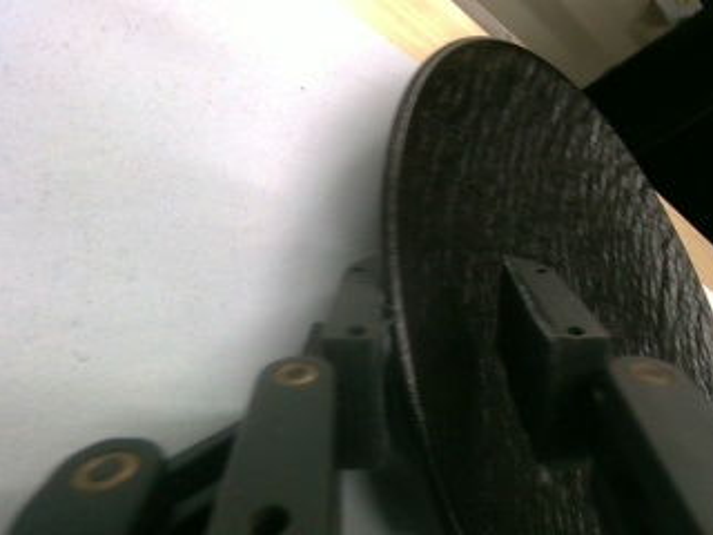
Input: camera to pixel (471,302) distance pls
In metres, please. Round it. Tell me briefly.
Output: Looks like 0.11 metres.
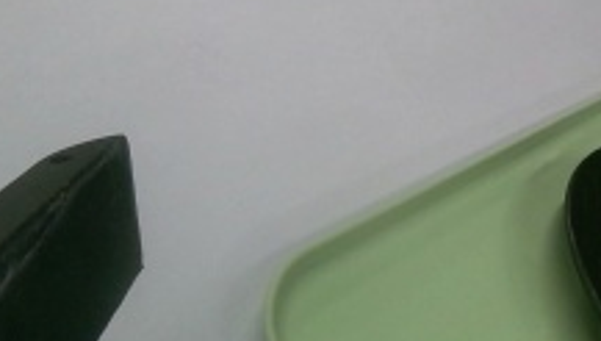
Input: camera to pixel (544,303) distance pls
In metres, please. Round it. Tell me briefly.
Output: Looks like 0.23 metres.
